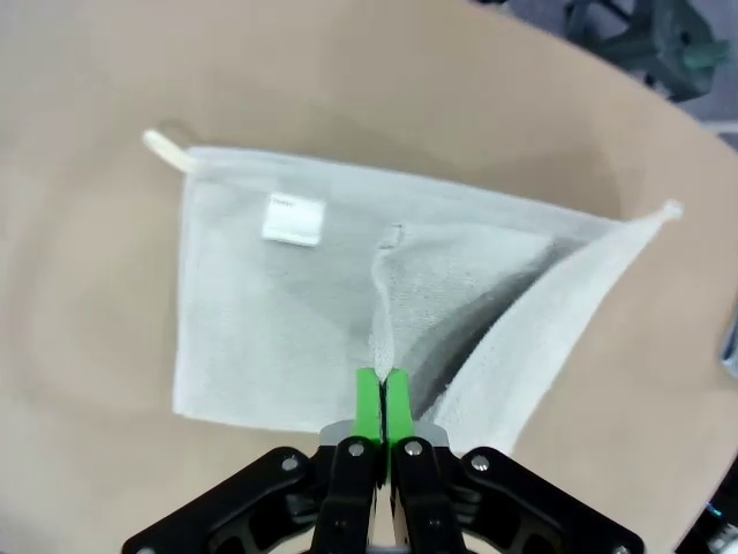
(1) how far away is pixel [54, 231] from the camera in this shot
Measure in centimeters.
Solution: 21.2 cm
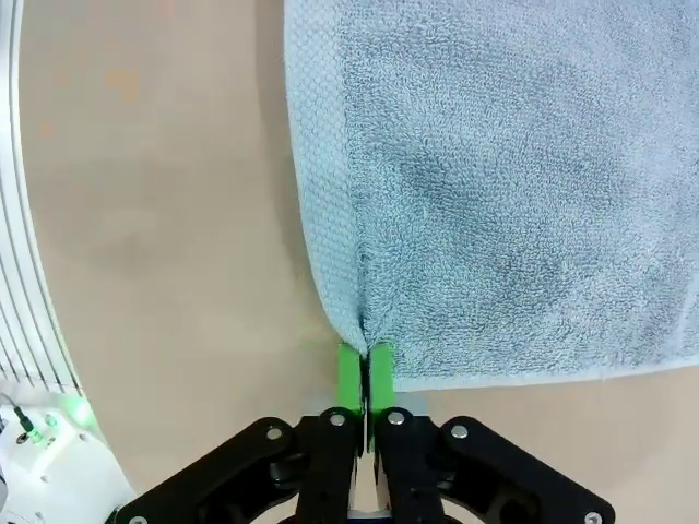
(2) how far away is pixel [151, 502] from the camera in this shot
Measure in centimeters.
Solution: 7.4 cm
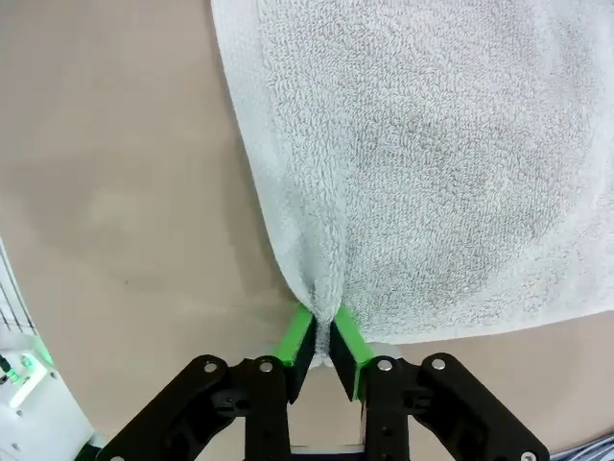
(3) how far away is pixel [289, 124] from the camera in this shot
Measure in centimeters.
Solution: 12.2 cm
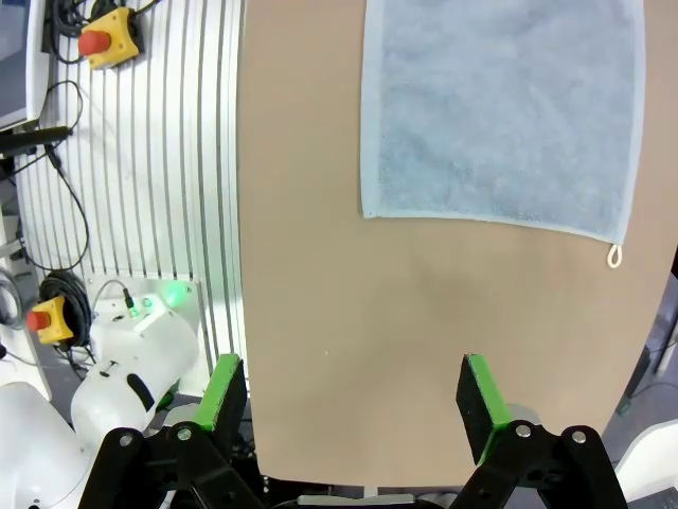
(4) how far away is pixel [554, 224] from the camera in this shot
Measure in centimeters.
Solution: 39.9 cm
